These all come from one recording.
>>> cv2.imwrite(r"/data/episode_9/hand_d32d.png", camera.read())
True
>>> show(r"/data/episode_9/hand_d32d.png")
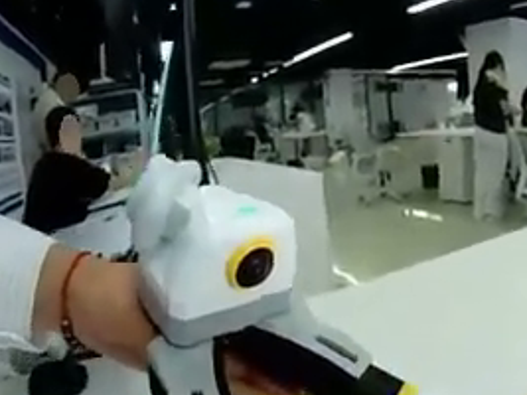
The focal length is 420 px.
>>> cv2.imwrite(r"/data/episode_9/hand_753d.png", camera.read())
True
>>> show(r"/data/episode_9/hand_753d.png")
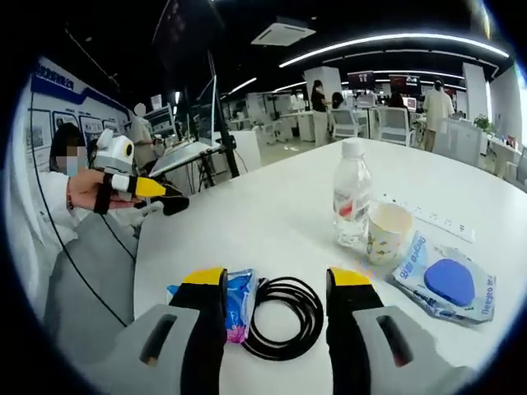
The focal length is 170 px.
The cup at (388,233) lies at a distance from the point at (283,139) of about 479 cm.
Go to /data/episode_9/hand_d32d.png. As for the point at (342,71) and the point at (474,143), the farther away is the point at (342,71).
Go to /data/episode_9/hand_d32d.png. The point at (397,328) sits 49 cm from the camera.
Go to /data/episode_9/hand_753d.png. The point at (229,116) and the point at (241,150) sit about 337 cm from each other.
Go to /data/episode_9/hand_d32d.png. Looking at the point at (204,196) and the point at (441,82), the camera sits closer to the point at (204,196).
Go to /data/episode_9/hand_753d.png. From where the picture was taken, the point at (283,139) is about 472 cm away.
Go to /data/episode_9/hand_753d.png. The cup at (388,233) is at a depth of 18 cm.
